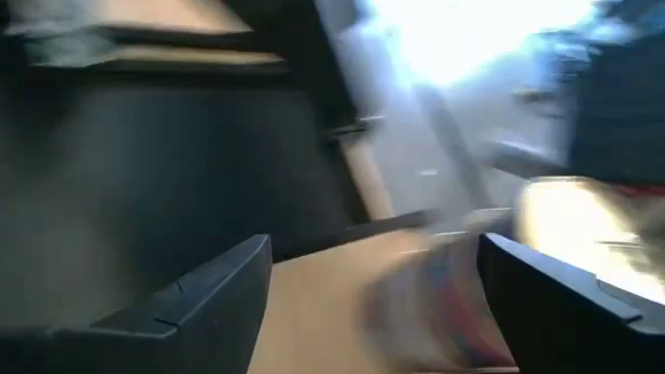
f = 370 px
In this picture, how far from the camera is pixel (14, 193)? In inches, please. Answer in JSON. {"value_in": 14.8}
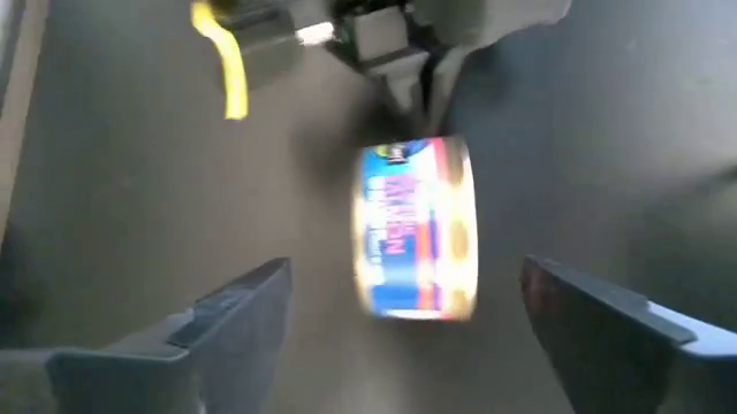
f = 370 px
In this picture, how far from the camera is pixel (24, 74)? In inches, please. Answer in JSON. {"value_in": 10.6}
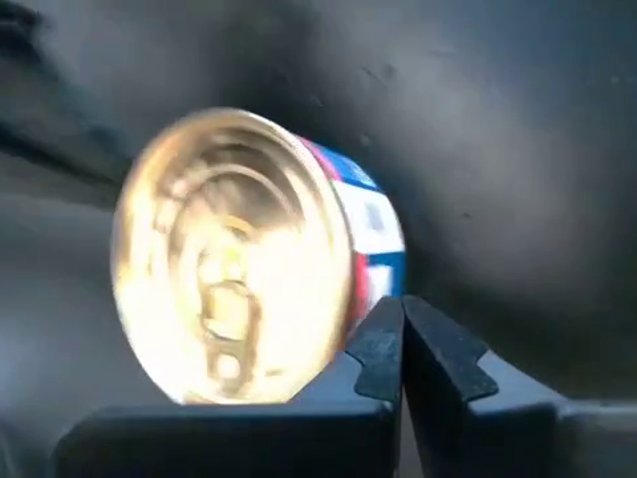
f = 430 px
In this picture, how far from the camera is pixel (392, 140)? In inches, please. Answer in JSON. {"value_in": 5.7}
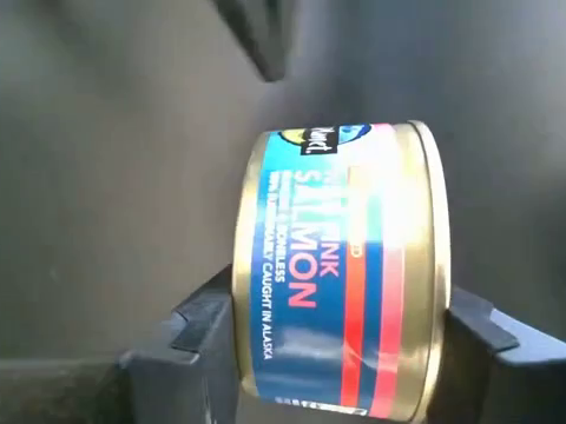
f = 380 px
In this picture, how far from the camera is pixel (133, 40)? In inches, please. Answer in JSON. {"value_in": 12.1}
